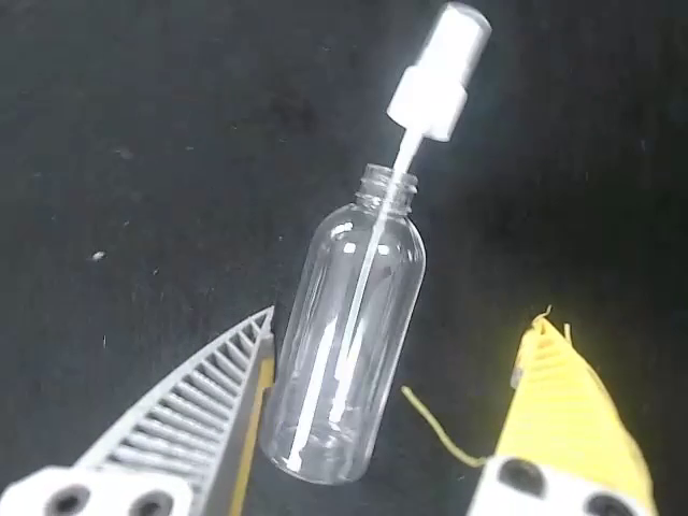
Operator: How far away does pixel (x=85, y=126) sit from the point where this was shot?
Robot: about 25.0 centimetres
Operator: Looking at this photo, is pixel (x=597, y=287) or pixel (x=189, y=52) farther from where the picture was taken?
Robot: pixel (x=189, y=52)
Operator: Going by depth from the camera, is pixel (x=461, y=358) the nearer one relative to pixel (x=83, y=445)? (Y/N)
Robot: Y
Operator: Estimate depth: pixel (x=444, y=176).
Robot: about 18.6 centimetres
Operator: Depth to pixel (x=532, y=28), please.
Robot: about 17.3 centimetres
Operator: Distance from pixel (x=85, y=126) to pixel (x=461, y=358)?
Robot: about 21.4 centimetres
